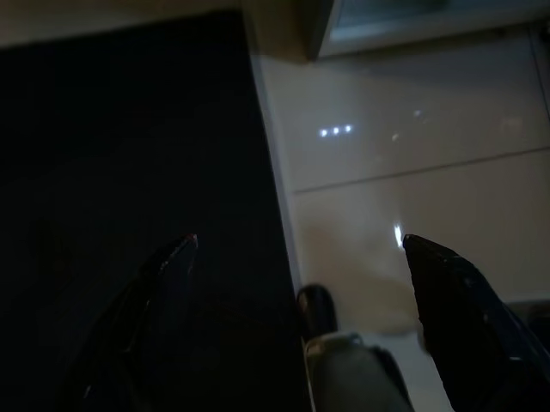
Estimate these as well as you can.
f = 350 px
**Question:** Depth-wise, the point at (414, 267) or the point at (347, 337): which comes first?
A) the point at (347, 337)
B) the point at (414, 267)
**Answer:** B

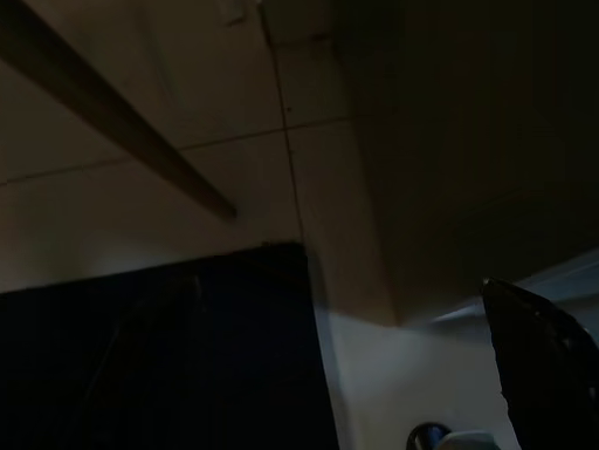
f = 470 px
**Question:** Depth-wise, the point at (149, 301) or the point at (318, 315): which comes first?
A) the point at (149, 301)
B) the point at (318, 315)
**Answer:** A

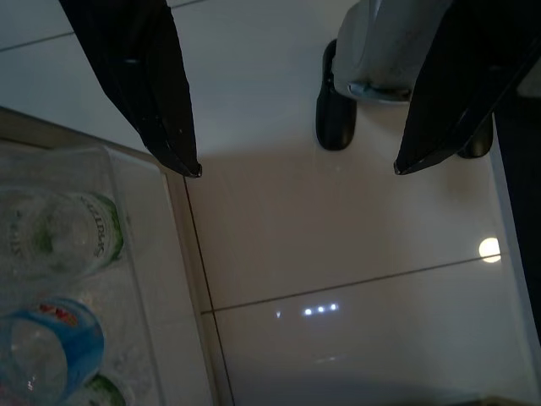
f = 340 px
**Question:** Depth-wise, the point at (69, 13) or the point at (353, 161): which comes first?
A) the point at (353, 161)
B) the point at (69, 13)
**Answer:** B

